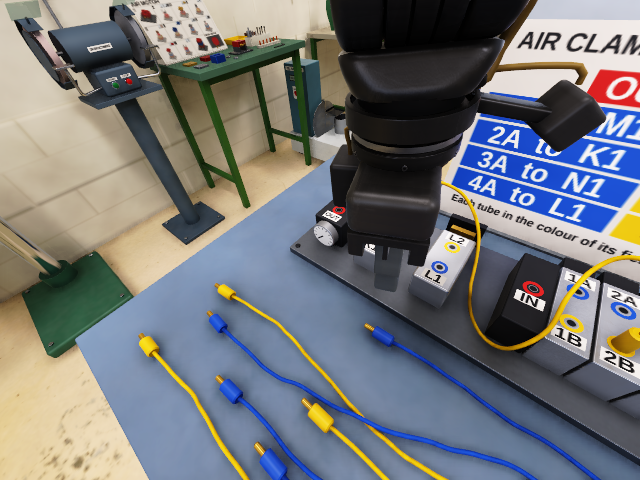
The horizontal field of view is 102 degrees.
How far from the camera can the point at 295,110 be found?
2.155 m

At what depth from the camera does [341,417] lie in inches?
10.34

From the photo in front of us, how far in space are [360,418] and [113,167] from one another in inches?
79.89

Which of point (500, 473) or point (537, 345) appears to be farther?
point (537, 345)

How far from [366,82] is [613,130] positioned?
1.229ft

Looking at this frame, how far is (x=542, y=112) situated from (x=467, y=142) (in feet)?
0.969

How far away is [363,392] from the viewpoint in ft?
0.907

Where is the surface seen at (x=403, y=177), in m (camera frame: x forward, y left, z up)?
(0.140, -0.045, 0.033)

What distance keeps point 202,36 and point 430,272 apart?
194.8 cm

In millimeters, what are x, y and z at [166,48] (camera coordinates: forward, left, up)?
(1440, 845, 1054)

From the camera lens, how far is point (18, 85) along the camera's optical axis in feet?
4.024

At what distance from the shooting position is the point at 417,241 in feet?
0.474

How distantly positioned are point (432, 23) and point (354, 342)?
0.296 metres

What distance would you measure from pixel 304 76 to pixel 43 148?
1.603 metres

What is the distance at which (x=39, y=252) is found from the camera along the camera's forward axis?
53.57 inches

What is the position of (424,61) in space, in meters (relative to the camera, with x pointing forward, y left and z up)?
(0.115, -0.046, 0.078)

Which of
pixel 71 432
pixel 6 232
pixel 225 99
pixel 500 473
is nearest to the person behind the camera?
pixel 500 473

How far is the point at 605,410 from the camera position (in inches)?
9.49

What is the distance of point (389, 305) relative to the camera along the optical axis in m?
0.331

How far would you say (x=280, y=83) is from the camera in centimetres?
233.8

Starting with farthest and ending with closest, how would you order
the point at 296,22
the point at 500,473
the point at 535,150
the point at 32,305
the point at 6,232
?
the point at 296,22 → the point at 32,305 → the point at 6,232 → the point at 535,150 → the point at 500,473

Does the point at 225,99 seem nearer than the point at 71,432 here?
No

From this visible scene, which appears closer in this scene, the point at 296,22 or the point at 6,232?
the point at 6,232
